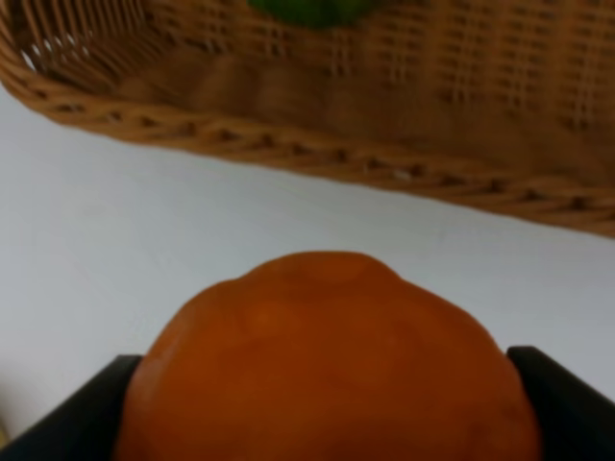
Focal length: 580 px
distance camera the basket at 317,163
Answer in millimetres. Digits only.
174
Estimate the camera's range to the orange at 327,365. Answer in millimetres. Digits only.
84
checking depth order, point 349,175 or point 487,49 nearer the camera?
point 349,175
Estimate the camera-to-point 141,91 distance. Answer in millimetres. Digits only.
183
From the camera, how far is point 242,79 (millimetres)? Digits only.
210
